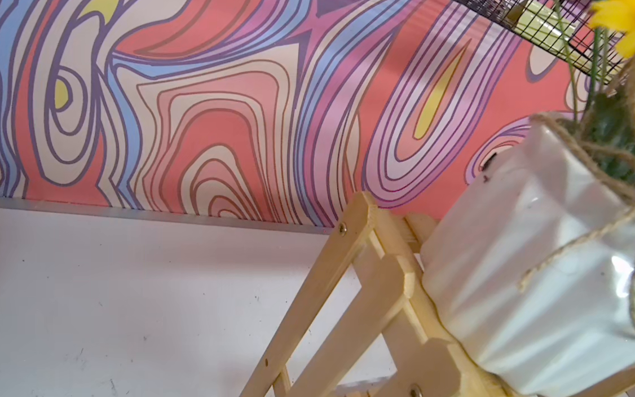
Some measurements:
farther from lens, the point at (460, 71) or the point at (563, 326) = the point at (460, 71)
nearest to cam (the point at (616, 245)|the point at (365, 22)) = the point at (616, 245)
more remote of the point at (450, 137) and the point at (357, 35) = the point at (450, 137)
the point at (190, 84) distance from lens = 0.449 meters
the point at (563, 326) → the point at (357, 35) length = 0.419 meters
